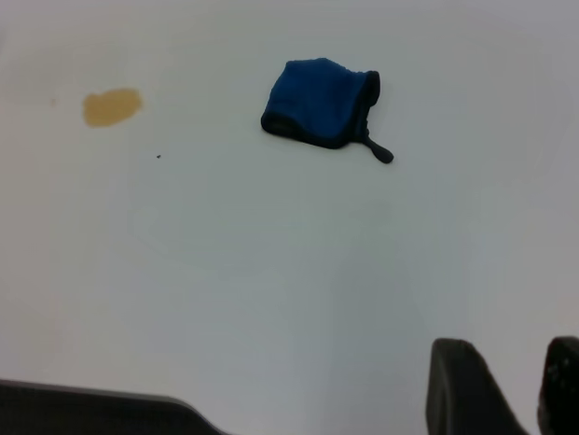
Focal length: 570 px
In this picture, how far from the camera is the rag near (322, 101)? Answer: approximately 62.7 cm
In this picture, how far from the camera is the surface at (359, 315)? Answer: approximately 49.8 cm
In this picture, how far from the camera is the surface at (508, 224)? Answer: approximately 55.3 cm
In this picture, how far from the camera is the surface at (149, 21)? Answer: approximately 71.8 cm
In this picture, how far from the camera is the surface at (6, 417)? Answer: approximately 44.7 cm
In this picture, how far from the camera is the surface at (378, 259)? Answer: approximately 53.0 cm
